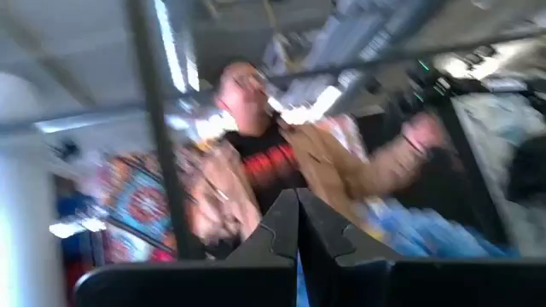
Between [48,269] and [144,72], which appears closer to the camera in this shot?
[144,72]

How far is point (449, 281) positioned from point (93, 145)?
3.49 metres

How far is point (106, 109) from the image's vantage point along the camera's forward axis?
7.619 ft

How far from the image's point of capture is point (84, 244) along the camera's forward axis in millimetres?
2684

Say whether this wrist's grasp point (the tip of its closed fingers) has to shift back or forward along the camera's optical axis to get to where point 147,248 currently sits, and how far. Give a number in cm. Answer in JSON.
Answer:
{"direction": "forward", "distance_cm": 142.2}

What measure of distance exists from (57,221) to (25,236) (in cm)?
34.4

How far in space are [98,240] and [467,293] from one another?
3.32m

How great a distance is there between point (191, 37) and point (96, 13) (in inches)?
29.30

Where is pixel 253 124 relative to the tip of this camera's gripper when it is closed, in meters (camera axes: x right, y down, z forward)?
(-0.065, -0.097, 0.691)

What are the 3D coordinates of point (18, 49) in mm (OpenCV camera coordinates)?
(-2117, -852, 2288)

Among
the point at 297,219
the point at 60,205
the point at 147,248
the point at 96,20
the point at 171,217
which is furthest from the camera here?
the point at 60,205

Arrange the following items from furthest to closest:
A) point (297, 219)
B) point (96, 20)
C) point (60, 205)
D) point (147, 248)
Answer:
point (60, 205), point (96, 20), point (147, 248), point (297, 219)

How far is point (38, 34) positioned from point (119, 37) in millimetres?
585

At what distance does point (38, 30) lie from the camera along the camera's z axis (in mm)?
2209

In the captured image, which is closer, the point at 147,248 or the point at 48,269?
the point at 147,248

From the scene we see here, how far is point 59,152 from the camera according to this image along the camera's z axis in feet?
9.19

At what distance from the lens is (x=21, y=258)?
7.259 feet

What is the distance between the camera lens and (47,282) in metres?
2.28

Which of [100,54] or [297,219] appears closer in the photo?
[297,219]

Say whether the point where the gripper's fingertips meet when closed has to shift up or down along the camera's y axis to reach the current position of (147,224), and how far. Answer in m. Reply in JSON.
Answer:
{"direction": "down", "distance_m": 0.396}

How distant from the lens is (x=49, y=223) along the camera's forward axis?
97.75 inches

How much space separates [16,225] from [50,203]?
0.34 m

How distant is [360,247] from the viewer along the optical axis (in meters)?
0.06

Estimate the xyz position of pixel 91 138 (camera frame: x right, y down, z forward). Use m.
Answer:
(-1.938, -0.146, 2.944)

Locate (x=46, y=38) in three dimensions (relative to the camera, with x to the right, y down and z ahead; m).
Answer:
(-1.872, -0.939, 2.271)

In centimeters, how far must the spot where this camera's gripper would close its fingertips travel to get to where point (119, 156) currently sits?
180.4

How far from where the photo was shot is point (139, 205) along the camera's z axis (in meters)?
1.60
